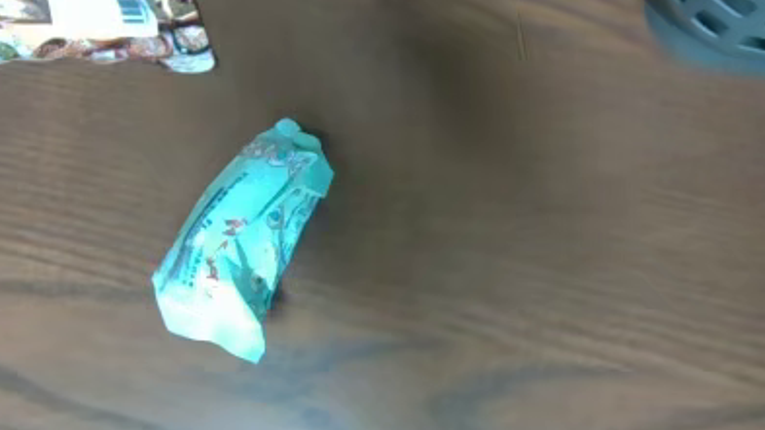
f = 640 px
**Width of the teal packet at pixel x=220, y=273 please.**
5.2cm

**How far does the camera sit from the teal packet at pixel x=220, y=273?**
27.8cm

